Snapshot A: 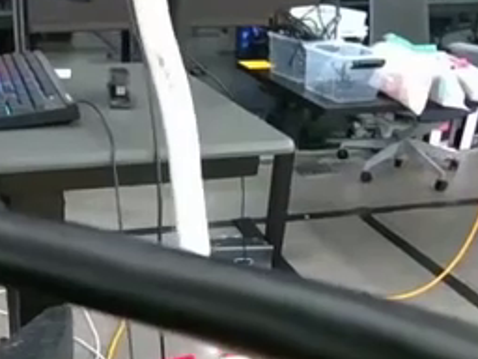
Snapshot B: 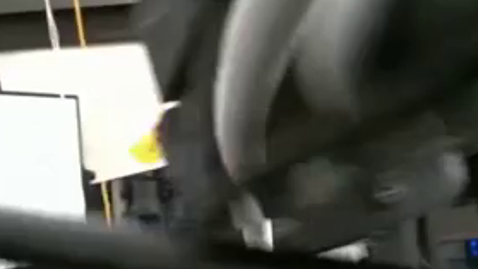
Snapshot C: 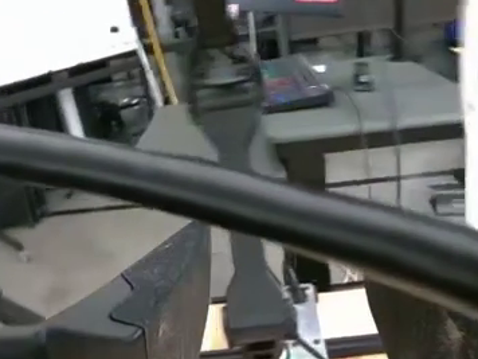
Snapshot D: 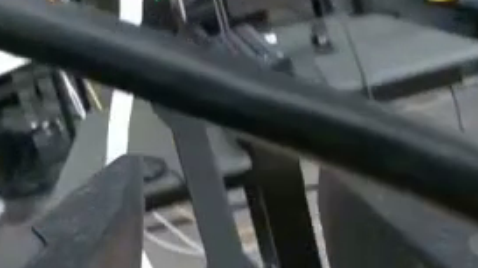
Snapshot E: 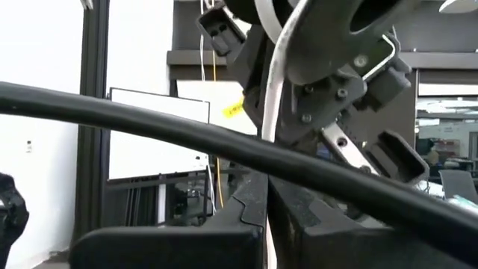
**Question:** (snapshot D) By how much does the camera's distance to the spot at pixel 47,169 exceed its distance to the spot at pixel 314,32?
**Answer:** about 7.3 feet

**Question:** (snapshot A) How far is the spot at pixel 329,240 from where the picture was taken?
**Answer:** about 9.6 feet

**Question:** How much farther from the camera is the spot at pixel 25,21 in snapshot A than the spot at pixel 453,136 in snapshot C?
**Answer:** 7.1 feet

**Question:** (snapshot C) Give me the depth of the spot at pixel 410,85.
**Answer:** about 3.3 feet

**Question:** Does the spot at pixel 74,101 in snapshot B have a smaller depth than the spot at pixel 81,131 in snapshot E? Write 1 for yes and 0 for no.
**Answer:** 0

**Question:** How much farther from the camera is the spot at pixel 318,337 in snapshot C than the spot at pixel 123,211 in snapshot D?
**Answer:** 1.8 feet

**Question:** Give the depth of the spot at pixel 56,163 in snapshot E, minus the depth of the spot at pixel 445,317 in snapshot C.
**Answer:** 7.6 feet

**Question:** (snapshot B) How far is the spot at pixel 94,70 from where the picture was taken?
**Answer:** about 10.9 feet

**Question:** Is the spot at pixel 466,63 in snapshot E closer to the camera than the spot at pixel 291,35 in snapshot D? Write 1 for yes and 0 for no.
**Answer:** 0

